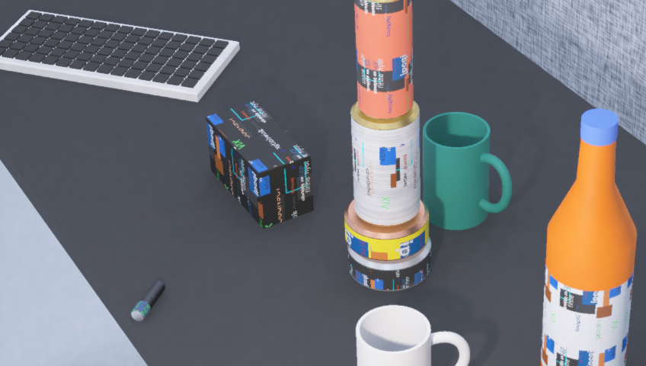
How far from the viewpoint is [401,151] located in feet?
5.00

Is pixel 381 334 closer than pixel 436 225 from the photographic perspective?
Yes

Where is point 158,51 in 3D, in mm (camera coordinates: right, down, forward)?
(-205, -164, 1987)

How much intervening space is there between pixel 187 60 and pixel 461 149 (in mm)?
472

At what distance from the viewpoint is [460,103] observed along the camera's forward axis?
6.196 ft

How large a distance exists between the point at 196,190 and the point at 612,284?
56.9 cm

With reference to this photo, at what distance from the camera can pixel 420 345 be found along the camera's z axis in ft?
4.62

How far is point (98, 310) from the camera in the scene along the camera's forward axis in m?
2.72

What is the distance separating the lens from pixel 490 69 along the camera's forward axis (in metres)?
1.95

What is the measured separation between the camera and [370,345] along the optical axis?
1.47 m

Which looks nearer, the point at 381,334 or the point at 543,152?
the point at 381,334

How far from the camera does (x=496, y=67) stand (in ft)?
6.40

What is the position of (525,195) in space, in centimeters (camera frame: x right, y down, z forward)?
(22.0, 1.4, 173.1)

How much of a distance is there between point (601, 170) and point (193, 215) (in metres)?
0.56

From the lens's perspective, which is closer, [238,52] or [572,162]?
[572,162]

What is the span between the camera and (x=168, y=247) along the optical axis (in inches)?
66.19

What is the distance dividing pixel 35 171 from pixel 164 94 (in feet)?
0.66

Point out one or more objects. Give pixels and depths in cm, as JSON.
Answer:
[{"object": "box", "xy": [260, 164], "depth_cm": 167.2}, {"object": "mug", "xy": [460, 171], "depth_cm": 164.2}]
